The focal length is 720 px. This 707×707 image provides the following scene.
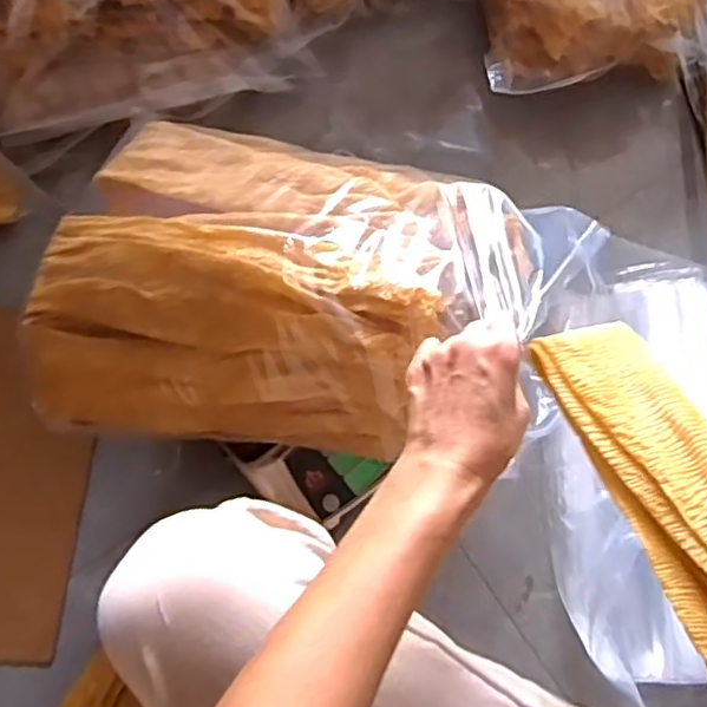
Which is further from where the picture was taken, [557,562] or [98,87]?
[98,87]

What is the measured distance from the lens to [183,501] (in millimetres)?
1002

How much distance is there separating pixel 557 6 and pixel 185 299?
64.8 cm

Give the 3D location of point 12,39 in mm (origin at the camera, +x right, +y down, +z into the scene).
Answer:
(-397, -377, 906)

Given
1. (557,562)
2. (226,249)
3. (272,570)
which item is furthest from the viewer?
(557,562)

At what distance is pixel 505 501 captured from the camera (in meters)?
0.84

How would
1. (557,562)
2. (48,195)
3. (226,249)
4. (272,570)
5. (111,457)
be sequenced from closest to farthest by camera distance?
(272,570), (226,249), (557,562), (111,457), (48,195)

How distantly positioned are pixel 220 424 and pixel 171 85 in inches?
21.58

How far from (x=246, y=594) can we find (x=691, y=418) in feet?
1.06

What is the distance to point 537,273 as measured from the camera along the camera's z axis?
52.6 cm

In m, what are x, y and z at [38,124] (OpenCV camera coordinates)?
(-0.391, -0.295, 0.969)

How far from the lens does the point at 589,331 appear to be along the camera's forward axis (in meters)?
0.56

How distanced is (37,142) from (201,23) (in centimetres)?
26.4

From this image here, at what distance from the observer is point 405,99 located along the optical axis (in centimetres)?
117.9

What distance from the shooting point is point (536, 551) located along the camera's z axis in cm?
81.9

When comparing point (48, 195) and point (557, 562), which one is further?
point (48, 195)

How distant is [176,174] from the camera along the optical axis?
674 millimetres

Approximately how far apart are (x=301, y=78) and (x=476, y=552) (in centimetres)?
69.1

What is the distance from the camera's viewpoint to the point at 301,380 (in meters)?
0.59

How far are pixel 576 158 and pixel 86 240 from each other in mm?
691

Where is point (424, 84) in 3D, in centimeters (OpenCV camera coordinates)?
(12.0, -44.6, 115.6)

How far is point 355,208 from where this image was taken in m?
0.60

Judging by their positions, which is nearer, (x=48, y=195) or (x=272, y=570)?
(x=272, y=570)
